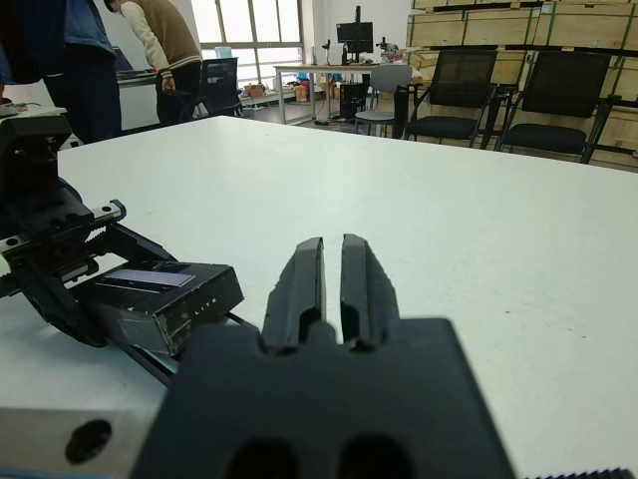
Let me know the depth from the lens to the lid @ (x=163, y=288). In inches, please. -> Its depth is about 6.8 inches.
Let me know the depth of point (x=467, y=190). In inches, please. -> Its depth is about 15.4 inches.
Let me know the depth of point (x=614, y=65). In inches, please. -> Its depth is about 76.0 inches.
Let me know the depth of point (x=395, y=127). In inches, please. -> Its depth is about 97.3 inches.
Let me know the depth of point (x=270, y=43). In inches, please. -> Its depth is about 168.2 inches.
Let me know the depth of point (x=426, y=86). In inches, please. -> Its depth is about 102.8 inches.
